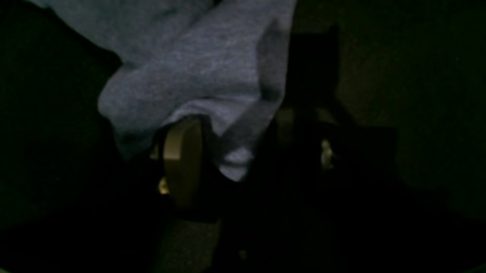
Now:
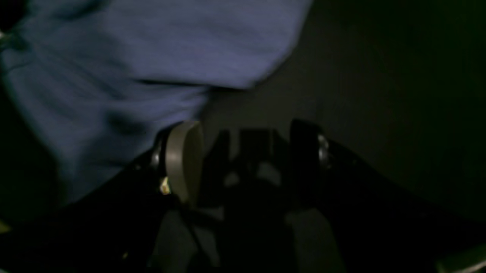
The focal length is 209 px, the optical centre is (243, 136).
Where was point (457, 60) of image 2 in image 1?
out of view
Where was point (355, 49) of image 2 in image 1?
out of view
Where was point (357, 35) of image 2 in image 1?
out of view
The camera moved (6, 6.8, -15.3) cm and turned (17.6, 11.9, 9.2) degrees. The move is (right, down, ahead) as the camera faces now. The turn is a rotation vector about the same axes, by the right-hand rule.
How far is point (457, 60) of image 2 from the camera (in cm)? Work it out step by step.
Same point in image 1: out of view, so can't triangulate
Depth ≈ 28.0 cm
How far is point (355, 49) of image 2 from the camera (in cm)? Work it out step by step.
Same point in image 1: out of view, so can't triangulate
Depth ≈ 28.4 cm
